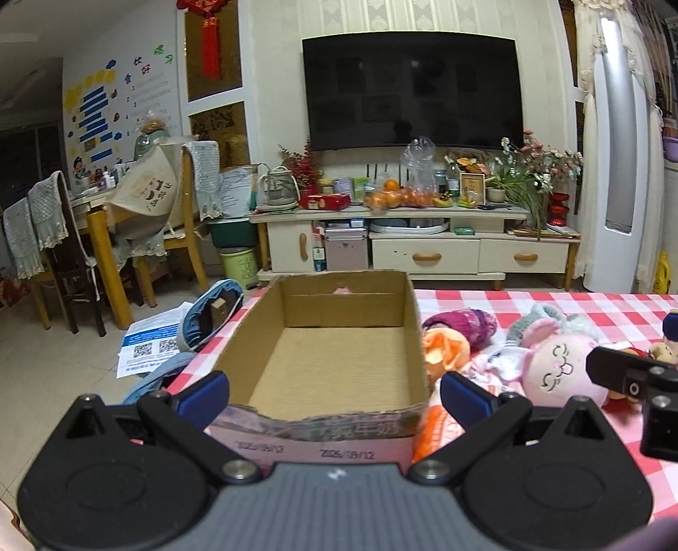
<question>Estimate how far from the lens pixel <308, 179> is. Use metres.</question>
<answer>1.65 m.</answer>
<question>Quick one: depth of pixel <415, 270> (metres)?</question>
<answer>1.52 m.</answer>
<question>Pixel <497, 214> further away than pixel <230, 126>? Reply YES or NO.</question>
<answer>NO.</answer>
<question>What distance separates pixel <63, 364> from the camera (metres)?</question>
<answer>1.12 m.</answer>
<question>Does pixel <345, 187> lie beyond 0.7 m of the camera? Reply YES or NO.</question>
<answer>YES.</answer>
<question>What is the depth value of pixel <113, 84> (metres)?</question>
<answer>1.61 m.</answer>
